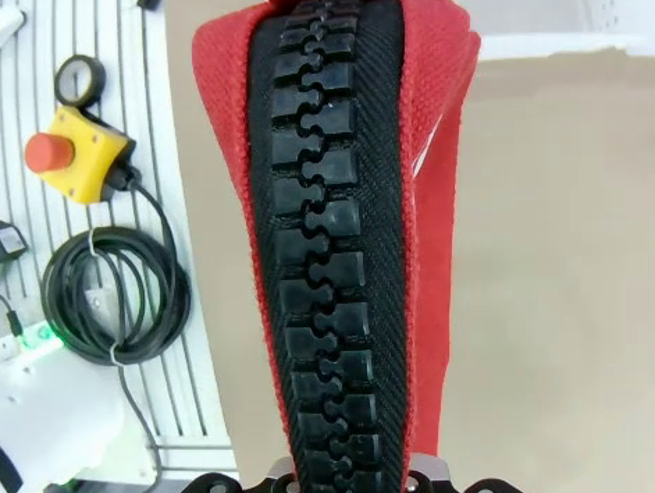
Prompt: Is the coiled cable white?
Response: No, it's black.

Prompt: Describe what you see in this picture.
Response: A red fabric item with a chunky black zipper is seen up close above a tan surface, with a yellow box with a red button and a coiled black cable off to the left.

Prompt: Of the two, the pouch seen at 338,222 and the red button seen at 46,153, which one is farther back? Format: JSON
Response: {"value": "red button"}

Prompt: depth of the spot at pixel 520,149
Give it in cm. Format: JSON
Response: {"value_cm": 31.2}

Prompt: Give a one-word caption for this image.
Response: Zipper

